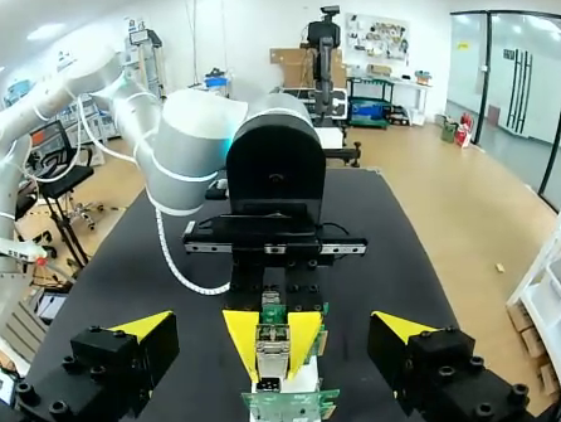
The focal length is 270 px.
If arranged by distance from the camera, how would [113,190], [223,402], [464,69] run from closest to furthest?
[223,402], [113,190], [464,69]

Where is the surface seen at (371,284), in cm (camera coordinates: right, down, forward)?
(14.7, 11.7, 39.9)

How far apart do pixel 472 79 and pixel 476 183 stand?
214.8cm

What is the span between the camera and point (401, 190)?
6.778 ft

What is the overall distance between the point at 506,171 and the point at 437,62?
209.0 cm

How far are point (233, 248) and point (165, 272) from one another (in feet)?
1.022

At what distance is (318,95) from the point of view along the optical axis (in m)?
2.216

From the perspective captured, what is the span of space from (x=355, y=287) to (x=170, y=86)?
3959 mm

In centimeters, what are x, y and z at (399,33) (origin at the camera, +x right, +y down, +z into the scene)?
(175.4, -267.8, 302.5)

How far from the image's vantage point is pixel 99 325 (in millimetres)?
325

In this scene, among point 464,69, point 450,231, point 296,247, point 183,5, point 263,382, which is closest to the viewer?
point 263,382

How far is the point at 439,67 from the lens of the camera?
3.297 meters

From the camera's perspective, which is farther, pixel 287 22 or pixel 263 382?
pixel 287 22

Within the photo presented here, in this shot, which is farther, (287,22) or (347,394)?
(287,22)

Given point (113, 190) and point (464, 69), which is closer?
point (113, 190)

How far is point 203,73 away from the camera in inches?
130.00

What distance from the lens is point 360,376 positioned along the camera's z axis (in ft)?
0.893

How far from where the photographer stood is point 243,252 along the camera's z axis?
0.185m

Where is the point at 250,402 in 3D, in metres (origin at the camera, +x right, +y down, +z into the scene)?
(-0.021, 0.135, 0.151)

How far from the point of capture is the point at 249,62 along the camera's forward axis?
10.669 ft

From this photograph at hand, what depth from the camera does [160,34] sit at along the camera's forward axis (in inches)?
115.91

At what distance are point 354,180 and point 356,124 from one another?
10.120 feet

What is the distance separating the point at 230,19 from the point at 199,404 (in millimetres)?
3930
